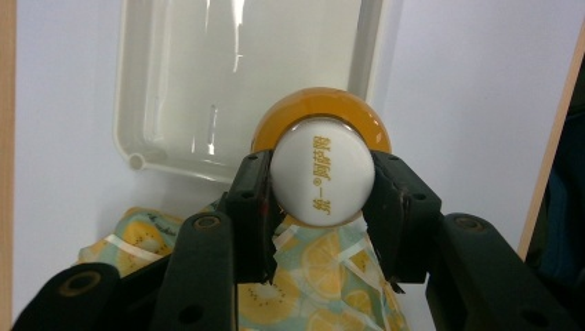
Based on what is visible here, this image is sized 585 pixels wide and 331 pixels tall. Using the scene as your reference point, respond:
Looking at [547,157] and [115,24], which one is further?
[115,24]

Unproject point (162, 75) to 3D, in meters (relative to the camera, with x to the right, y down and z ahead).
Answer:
(-0.118, -0.083, 0.273)

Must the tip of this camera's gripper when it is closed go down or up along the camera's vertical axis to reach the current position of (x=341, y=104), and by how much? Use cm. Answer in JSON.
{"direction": "up", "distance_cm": 3.1}

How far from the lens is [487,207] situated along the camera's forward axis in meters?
0.26

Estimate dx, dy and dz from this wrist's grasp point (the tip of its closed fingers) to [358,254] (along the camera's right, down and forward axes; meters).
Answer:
(0.045, 0.067, 0.135)

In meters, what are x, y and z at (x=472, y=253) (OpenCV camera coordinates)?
(0.037, 0.018, 0.061)

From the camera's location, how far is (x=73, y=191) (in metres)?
0.30

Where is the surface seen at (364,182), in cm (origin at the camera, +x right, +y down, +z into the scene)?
(2.2, 0.5, 9.1)

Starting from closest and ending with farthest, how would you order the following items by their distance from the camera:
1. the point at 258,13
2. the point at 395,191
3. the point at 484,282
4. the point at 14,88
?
the point at 484,282 < the point at 395,191 < the point at 258,13 < the point at 14,88

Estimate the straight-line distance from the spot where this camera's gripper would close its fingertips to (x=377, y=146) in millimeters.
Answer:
31

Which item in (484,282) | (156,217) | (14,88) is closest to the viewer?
(484,282)

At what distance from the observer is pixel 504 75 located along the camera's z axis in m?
0.25

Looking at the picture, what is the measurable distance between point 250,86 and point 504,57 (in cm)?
21.4

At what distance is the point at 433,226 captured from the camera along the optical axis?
2.93 inches

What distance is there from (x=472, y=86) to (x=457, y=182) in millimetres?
83

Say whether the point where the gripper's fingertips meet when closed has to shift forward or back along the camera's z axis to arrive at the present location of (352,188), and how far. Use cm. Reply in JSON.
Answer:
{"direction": "back", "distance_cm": 2.2}

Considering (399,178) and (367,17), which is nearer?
(399,178)

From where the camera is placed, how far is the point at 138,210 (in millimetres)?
248

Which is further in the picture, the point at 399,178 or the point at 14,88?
the point at 14,88

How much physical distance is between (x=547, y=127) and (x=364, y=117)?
223 millimetres

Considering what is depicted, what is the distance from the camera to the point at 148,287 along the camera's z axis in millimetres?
67

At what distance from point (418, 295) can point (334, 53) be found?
0.775 feet

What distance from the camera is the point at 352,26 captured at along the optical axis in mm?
253

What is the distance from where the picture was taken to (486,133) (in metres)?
0.25

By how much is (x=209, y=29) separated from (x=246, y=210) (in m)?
0.24

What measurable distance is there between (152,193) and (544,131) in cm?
35.7

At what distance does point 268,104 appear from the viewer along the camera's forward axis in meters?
0.27
